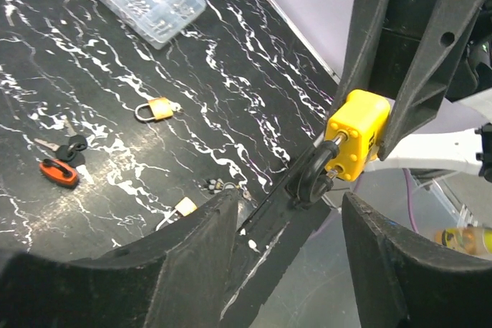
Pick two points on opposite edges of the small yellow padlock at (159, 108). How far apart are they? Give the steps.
True size ≈ 7.4 cm
Opposite edges: (135, 115), (178, 104)
Apparent size = √((178 − 135)² + (115 − 104)²) = 44 px
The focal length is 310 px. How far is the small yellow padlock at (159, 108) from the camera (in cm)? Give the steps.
Distance from the camera = focal length × true size / apparent size = 310 × 7.4 / 44 = 52.1 cm
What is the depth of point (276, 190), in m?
0.623
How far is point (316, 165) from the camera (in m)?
0.158
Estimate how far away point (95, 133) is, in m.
0.477
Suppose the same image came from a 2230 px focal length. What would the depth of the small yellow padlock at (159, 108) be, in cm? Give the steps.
Distance from the camera = focal length × true size / apparent size = 2230 × 7.4 / 44 = 375.0 cm
